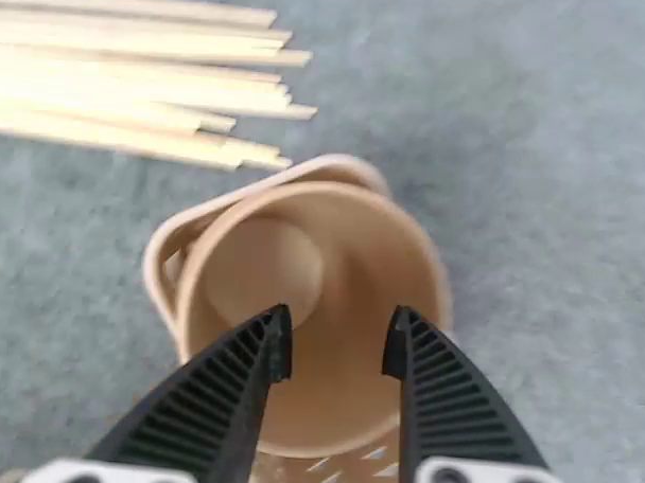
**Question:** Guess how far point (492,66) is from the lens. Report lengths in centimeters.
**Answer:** It's roughly 34.3cm from the lens.

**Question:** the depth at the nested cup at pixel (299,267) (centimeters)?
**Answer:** It's about 28.1cm away.

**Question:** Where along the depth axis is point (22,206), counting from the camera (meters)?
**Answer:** Maybe 0.262m.

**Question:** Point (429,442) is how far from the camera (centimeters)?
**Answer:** Roughly 9.0cm from the viewpoint.

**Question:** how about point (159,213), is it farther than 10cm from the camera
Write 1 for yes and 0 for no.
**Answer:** 1

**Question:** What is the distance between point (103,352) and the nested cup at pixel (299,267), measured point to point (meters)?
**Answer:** That's roughly 0.123m.

